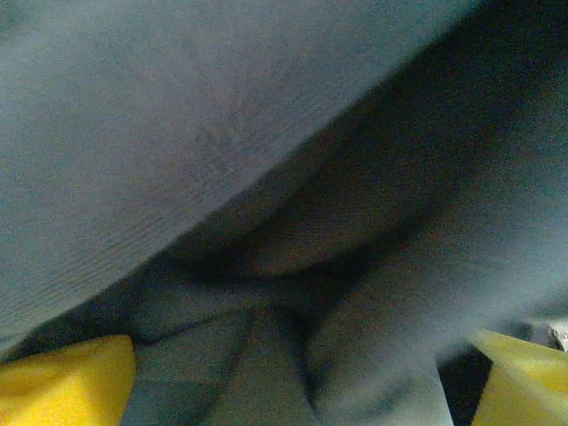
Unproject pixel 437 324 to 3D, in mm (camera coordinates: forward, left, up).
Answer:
(70, -32, -22)

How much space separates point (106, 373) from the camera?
0.080m

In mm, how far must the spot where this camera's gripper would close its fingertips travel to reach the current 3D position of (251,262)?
23

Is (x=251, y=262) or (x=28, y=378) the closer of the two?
(x=28, y=378)

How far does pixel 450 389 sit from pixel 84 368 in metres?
0.086

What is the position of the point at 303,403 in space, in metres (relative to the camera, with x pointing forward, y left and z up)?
(0.078, -0.005, -0.043)

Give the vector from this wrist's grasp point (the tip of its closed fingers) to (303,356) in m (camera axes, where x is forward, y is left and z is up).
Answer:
(-0.008, -0.005, 0.000)

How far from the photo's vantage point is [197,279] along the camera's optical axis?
0.308 ft

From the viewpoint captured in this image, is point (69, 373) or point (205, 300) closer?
point (69, 373)

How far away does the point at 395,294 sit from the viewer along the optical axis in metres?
0.075

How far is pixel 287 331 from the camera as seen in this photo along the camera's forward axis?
0.289 feet

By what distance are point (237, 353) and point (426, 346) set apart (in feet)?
0.145

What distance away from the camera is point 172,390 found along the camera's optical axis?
0.088 m

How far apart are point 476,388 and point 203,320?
6.6 centimetres

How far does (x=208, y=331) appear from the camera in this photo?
0.298 ft

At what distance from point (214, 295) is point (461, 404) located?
65mm

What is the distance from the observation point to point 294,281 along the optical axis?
92 mm

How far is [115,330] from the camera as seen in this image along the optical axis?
94mm

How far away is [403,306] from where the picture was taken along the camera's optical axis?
73 millimetres

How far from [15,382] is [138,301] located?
1.18 inches

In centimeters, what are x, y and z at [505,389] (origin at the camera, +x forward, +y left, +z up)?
(6.6, -4.3, -3.3)

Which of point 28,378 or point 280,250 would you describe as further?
point 280,250

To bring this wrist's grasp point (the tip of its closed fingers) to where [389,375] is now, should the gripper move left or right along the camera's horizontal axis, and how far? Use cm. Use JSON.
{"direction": "right", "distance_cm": 2.2}
